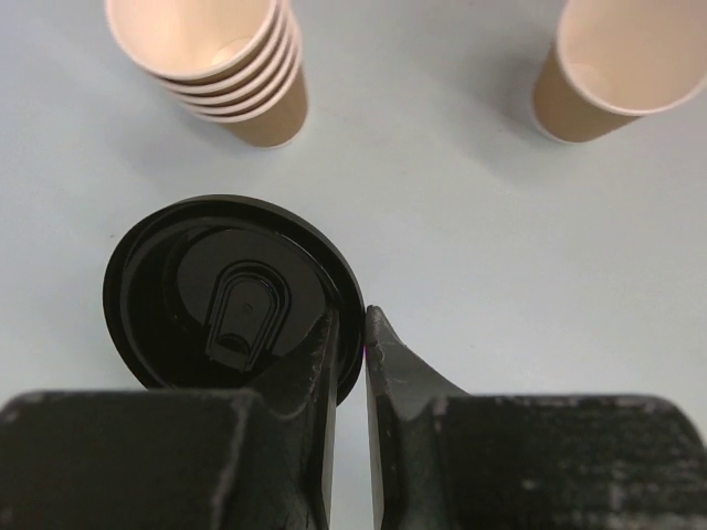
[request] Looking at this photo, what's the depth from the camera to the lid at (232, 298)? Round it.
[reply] around 17 cm
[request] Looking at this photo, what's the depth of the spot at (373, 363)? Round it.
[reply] around 10 cm
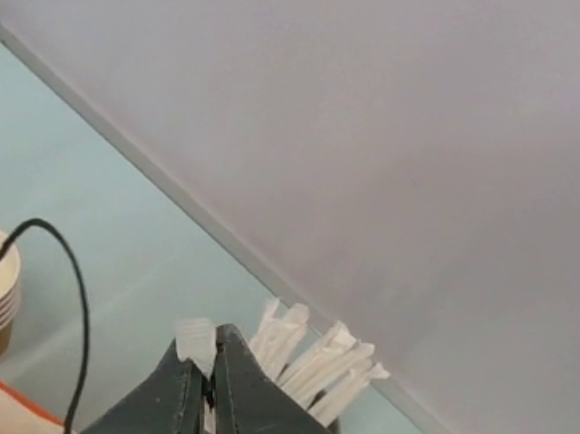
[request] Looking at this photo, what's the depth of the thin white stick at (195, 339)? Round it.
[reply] around 13 cm
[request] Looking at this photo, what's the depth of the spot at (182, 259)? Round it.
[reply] around 73 cm
